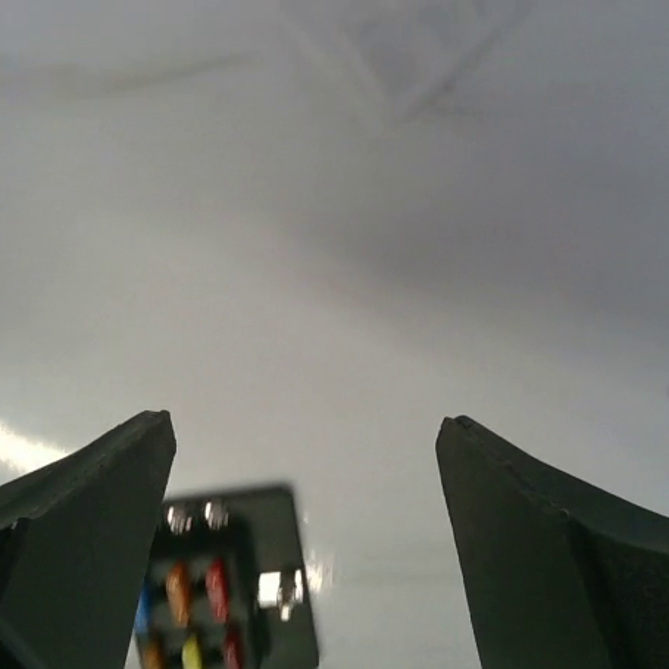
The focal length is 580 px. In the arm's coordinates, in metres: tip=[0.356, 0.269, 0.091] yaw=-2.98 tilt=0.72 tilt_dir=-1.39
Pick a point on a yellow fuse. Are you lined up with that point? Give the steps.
Yellow fuse: at (191, 662)
Going straight down, the gripper lands at: (305, 372)
Offset right in the image ≈ -0.043 m
Offset up in the image ≈ -0.106 m
Image right, in the arm's axes = (cos(yaw), sin(yaw)) = (cos(-2.98), sin(-2.98)) = (-0.987, -0.161)
Image up, in the arm's axes = (-sin(yaw), cos(yaw)) = (0.161, -0.987)
Move = offset right × image right + offset up × image up = -0.043 × (-0.987, -0.161) + (-0.106) × (0.161, -0.987) = (0.025, 0.112) m
Goal = tip + move = (0.356, 0.269) + (0.025, 0.112) = (0.381, 0.381) m
Length of the move = √(0.025² + 0.112²) = 0.115 m
Lined up (within 0.02 m)? 0.115 ≥ 0.02, so no
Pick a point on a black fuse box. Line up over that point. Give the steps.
Black fuse box: at (225, 621)
Going straight down, the gripper lands at: (305, 372)
Offset right in the image ≈ -0.030 m
Offset up in the image ≈ -0.092 m
Image right, in the arm's axes = (cos(yaw), sin(yaw)) = (cos(-2.98), sin(-2.98)) = (-0.987, -0.161)
Image up, in the arm's axes = (-sin(yaw), cos(yaw)) = (0.161, -0.987)
Move = offset right × image right + offset up × image up = -0.030 × (-0.987, -0.161) + (-0.092) × (0.161, -0.987) = (0.015, 0.096) m
Goal = tip + move = (0.356, 0.269) + (0.015, 0.096) = (0.371, 0.365) m
Length of the move = √(0.015² + 0.096²) = 0.097 m
Lined up before moving (within 0.02 m)? 0.097 ≥ 0.02, so no
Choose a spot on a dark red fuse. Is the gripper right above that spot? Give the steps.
Dark red fuse: at (218, 591)
Going straight down, the gripper lands at: (305, 372)
Offset right in the image ≈ -0.033 m
Offset up in the image ≈ -0.079 m
Image right, in the arm's axes = (cos(yaw), sin(yaw)) = (cos(-2.98), sin(-2.98)) = (-0.987, -0.161)
Image up, in the arm's axes = (-sin(yaw), cos(yaw)) = (0.161, -0.987)
Move = offset right × image right + offset up × image up = -0.033 × (-0.987, -0.161) + (-0.079) × (0.161, -0.987) = (0.020, 0.083) m
Goal = tip + move = (0.356, 0.269) + (0.020, 0.083) = (0.376, 0.352) m
Length of the move = √(0.020² + 0.083²) = 0.085 m
Lined up (within 0.02 m)? 0.085 ≥ 0.02, so no
